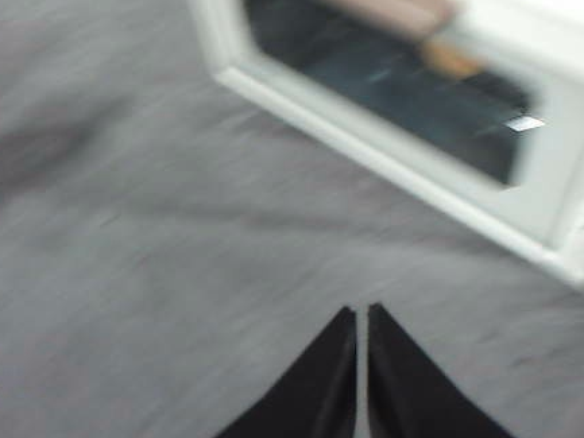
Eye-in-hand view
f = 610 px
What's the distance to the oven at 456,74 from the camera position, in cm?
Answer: 31.0 centimetres
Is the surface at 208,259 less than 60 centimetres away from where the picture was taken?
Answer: yep
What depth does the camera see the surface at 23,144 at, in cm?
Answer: 52.4 centimetres
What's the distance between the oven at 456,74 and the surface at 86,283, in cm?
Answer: 28.7 centimetres
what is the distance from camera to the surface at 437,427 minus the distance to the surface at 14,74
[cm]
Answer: -49.8 centimetres
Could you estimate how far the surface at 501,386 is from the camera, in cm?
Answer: 35.8 centimetres
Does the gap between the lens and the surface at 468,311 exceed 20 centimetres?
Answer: yep
